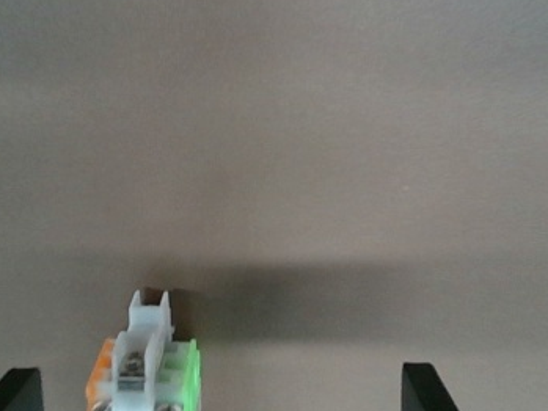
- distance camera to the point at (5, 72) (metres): 0.166
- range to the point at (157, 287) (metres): 0.197
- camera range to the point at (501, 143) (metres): 0.177
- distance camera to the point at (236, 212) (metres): 0.186
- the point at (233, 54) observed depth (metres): 0.165
